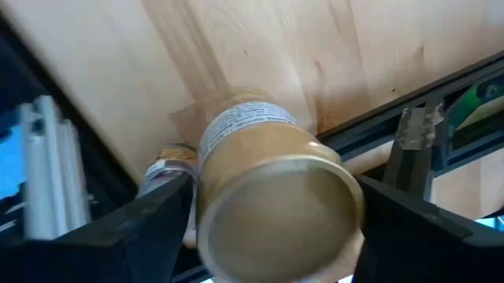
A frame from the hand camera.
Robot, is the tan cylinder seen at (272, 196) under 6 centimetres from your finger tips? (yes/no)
yes
